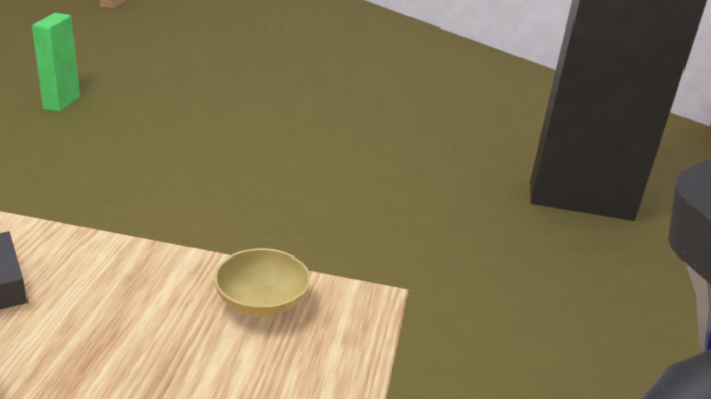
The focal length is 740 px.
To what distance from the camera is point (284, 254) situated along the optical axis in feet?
2.69

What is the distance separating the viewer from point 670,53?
1975 mm

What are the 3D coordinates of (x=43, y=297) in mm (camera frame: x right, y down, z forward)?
(-326, 103, 767)

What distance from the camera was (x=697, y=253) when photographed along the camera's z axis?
407mm

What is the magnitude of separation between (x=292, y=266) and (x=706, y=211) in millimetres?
496

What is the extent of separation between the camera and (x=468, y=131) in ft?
8.77

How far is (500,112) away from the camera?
2843 millimetres

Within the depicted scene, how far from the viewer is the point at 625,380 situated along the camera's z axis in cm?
166.0

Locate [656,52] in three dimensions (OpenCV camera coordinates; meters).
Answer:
(0.788, -0.386, 1.981)

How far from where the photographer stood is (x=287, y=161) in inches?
93.43

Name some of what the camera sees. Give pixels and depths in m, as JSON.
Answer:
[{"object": "bowl", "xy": [262, 282], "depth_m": 0.816}]

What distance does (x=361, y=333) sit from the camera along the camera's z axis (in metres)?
0.77
